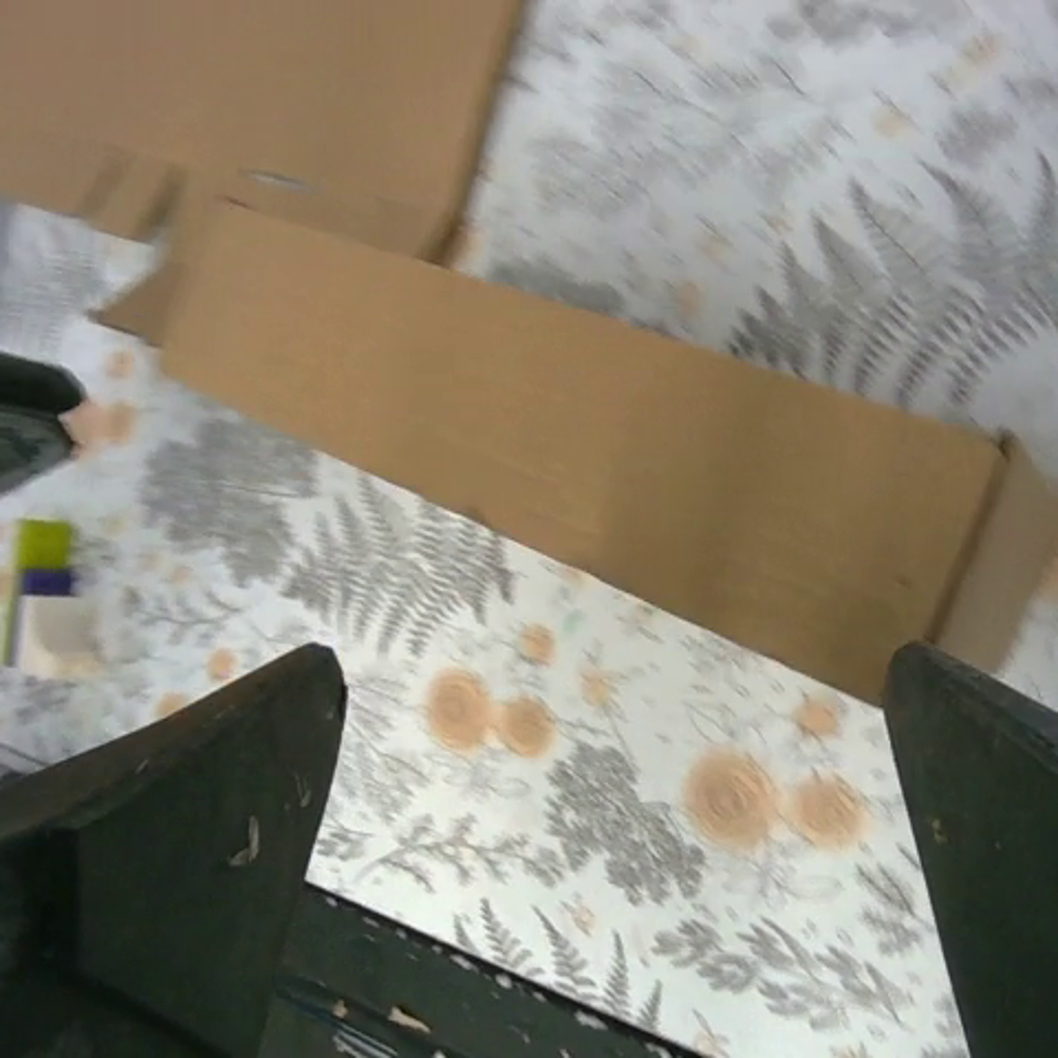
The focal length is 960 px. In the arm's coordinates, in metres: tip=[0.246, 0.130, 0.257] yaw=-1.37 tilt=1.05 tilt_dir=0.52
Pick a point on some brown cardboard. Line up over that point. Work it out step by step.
Brown cardboard: at (825, 523)
Spot straight below the gripper: (761, 648)
Gap right in the image ~ 0.015 m
Gap up in the image ~ 0.027 m
Image right, in the arm's axes = (cos(yaw), sin(yaw)) = (cos(-1.37), sin(-1.37)) = (0.199, -0.980)
Image up, in the arm's axes = (-sin(yaw), cos(yaw)) = (0.980, 0.199)
Move = gap right * image right + gap up * image up = 0.015 * (0.199, -0.980) + 0.027 * (0.980, 0.199) = (0.029, -0.009) m
Target = tip + move = (0.246, 0.130) + (0.029, -0.009) = (0.275, 0.121) m
Length of the move = sqrt(0.029**2 + (-0.009)**2) = 0.030 m
Lined up already (within 0.02 m)? 0.030 >= 0.02, so no
